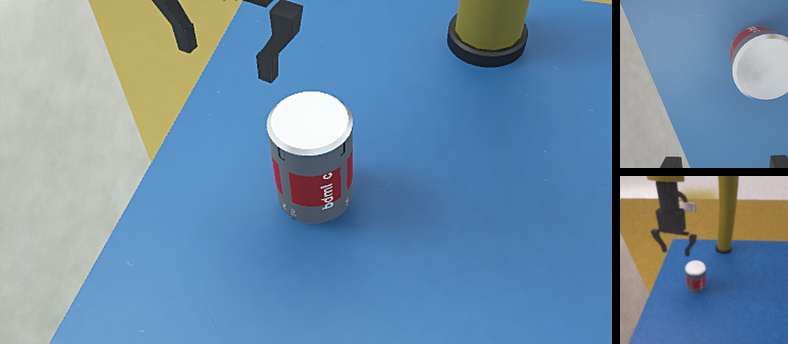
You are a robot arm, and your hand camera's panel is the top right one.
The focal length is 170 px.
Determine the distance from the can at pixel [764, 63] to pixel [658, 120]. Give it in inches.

35.4

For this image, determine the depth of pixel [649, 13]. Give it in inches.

10.6

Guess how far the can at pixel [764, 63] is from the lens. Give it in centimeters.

16.9

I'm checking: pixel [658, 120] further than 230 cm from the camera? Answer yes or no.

no

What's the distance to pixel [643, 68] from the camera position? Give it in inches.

37.5

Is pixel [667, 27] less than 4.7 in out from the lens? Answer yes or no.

no

